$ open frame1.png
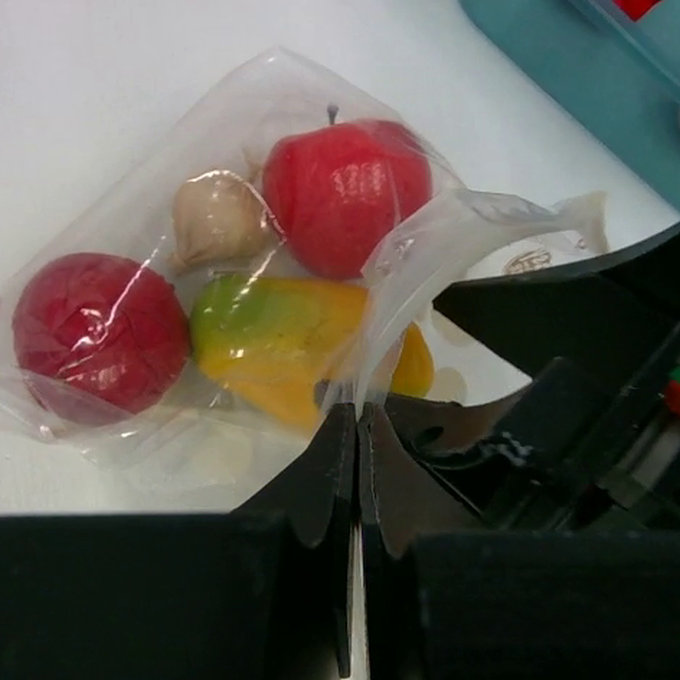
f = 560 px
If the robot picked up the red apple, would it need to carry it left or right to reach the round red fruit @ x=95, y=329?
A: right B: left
B
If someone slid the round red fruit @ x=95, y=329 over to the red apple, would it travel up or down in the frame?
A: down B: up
B
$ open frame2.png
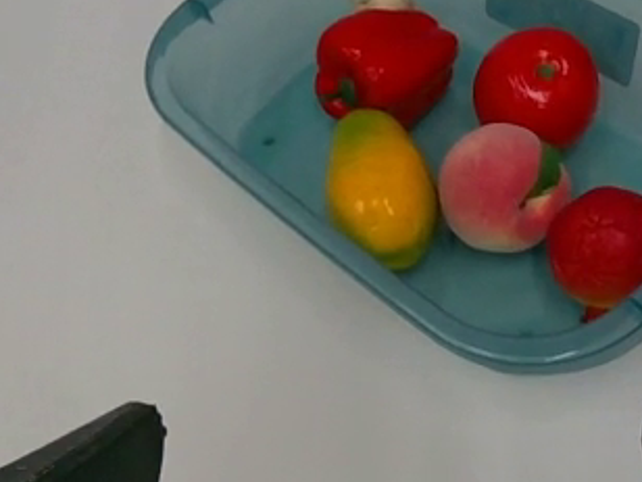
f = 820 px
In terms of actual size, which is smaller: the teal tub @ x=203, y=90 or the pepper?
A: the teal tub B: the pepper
B
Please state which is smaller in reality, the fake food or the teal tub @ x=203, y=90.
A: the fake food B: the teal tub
A
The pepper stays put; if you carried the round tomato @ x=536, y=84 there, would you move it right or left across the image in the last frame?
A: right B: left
B
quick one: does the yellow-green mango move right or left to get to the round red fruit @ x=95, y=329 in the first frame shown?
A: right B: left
B
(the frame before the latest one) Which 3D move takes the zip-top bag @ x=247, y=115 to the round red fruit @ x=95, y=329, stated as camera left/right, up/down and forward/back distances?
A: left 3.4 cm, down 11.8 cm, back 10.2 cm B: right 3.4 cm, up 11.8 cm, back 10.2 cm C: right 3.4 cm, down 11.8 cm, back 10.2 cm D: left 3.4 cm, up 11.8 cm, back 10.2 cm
A
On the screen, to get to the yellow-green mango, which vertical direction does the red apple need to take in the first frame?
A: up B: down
B
